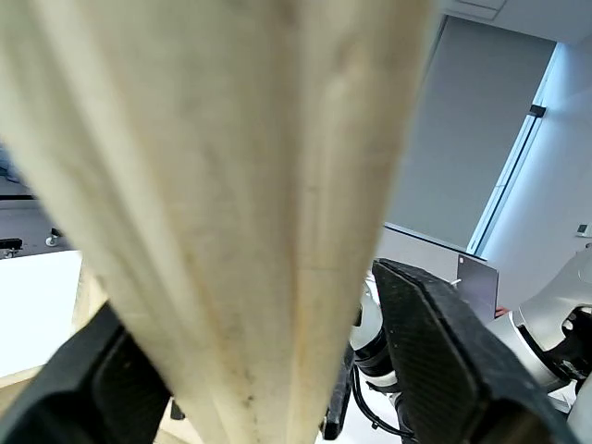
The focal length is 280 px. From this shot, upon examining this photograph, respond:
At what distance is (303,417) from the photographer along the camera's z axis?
0.247ft

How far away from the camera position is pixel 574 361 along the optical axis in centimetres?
22.1

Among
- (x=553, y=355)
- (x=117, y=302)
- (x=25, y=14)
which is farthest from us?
(x=553, y=355)

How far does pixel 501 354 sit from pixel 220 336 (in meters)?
0.052

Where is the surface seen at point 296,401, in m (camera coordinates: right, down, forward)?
(0.000, 0.040, 0.070)

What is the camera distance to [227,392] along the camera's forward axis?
0.066m

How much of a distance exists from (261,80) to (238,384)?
0.061 meters

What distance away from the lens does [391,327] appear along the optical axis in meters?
0.079

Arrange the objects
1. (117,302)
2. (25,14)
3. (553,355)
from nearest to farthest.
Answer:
(25,14), (117,302), (553,355)

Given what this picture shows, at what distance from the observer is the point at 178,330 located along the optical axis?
2.20 inches

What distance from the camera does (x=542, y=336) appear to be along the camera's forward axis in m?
0.234

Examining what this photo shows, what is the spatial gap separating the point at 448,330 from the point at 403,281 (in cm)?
1.9

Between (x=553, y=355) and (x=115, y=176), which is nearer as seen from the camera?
(x=115, y=176)

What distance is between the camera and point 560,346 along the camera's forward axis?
0.226 meters

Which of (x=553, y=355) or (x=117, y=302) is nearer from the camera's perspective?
(x=117, y=302)

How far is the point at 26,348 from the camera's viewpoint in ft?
1.068

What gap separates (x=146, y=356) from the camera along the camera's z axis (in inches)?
2.38

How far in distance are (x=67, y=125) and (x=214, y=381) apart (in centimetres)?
5.5

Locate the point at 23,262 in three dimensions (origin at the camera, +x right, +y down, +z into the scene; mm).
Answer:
(-480, 35, 491)

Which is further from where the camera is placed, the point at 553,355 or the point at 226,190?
the point at 553,355

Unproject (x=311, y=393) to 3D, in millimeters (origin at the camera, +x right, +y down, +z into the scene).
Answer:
(4, 37, 69)

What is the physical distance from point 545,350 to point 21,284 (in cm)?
66.6
